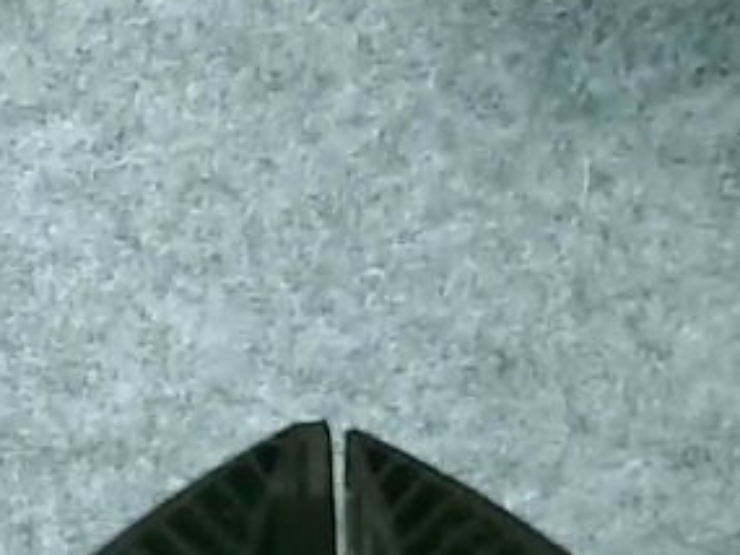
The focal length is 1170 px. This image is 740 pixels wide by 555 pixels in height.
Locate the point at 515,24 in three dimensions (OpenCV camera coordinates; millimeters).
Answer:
(22, -38, 174)

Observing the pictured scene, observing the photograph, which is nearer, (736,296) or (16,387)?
(736,296)

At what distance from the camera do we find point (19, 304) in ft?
0.671

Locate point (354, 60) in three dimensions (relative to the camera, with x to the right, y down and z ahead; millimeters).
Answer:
(-2, -33, 180)

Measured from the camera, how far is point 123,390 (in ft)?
0.680

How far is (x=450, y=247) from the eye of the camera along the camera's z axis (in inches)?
7.40

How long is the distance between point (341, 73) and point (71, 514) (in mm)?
98

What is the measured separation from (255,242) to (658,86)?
6.9 cm

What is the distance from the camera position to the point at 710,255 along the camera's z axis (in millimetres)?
181

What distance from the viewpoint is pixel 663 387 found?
0.625ft

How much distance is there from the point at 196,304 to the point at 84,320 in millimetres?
20

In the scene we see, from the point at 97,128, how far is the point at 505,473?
89 mm

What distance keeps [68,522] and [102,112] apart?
7.8cm

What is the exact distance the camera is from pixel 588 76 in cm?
17.5

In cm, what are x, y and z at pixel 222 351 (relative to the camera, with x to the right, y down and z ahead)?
(-2.5, 1.3, 20.1)

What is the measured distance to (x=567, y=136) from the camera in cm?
17.9

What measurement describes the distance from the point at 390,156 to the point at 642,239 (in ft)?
0.137

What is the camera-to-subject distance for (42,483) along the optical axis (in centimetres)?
21.7

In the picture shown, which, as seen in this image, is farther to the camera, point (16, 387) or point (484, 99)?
point (16, 387)

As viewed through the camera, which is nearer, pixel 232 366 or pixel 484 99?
pixel 484 99

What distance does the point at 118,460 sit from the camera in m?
0.212
